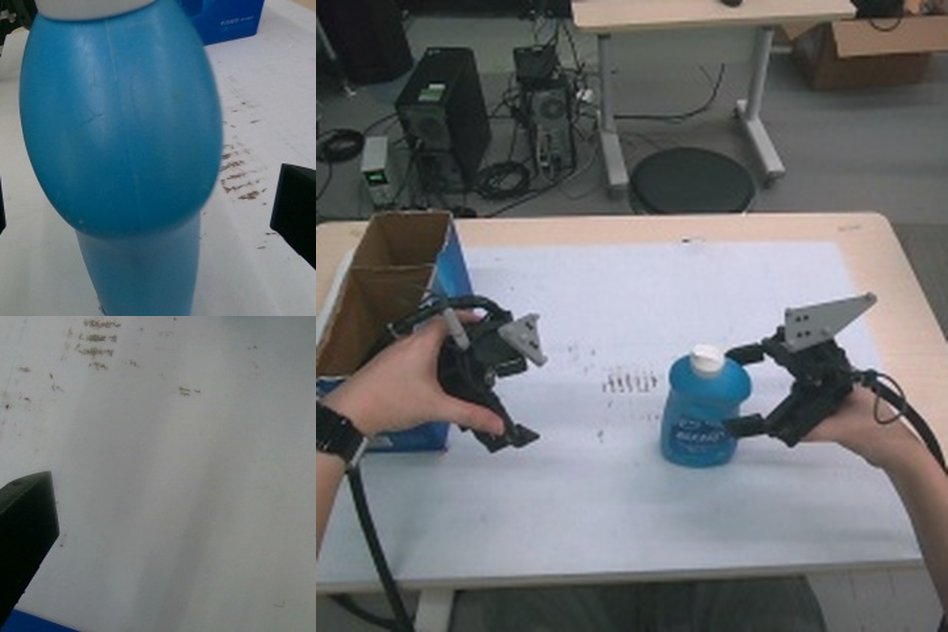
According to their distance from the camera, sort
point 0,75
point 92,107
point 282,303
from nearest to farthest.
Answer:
point 92,107 → point 282,303 → point 0,75

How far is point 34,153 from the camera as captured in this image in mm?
67

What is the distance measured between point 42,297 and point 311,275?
6.82 inches

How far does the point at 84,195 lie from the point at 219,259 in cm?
16.3

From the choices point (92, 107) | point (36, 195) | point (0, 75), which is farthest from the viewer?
point (0, 75)

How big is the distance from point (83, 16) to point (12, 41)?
53.0 cm

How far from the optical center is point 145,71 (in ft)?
0.20

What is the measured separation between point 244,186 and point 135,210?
0.20 m

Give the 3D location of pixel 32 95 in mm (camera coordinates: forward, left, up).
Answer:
(65, 30, 15)

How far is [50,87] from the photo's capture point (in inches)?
2.45

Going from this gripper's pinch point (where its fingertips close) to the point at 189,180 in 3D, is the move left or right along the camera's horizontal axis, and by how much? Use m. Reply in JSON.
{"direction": "right", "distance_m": 0.017}

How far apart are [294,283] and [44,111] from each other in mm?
191

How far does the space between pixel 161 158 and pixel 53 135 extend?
25mm

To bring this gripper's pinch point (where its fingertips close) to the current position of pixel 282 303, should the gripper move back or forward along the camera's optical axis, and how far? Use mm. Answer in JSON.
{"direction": "forward", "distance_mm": 72}

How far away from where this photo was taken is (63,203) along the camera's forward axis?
0.07m

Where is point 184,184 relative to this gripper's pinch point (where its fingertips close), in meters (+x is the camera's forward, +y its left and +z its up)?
(-0.047, -0.016, 0.000)

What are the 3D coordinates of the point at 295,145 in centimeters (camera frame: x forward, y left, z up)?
(28.0, -12.1, 1.1)

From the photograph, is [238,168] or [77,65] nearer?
[77,65]

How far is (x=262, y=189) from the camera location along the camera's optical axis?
246 mm

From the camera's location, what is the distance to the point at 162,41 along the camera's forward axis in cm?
6.3

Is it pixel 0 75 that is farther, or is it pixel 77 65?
pixel 0 75

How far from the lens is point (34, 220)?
0.741 ft

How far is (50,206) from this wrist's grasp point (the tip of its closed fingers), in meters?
0.15

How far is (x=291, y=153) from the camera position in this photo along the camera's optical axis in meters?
0.27

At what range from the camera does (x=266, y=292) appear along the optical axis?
0.617 feet

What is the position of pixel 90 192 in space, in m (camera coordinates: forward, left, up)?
(0.062, 0.015, -0.008)

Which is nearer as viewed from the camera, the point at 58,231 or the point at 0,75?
the point at 58,231
